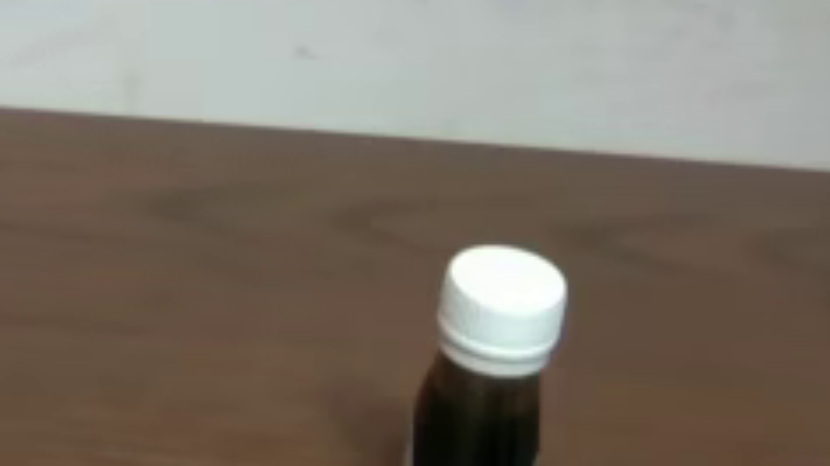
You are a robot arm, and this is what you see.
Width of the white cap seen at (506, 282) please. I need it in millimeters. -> 27 mm
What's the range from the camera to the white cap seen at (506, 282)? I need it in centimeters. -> 27.2 cm
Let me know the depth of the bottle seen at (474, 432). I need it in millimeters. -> 281 mm
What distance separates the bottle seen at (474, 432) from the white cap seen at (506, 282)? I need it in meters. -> 0.039 m
